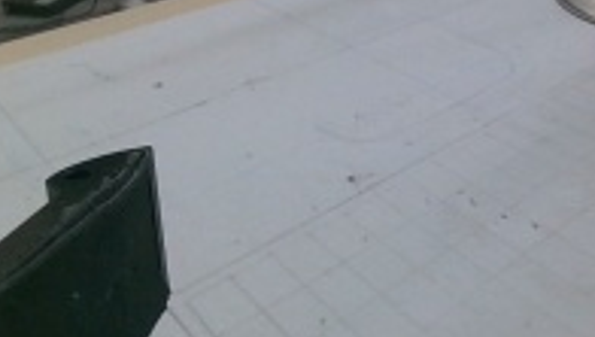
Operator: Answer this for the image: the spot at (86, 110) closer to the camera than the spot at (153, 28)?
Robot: Yes.
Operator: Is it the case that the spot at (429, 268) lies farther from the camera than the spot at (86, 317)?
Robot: Yes.
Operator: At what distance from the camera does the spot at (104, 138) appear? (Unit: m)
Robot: 0.373 m.
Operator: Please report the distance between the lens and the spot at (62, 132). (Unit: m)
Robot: 0.380 m.
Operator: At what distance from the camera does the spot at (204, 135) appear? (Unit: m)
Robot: 0.367 m.
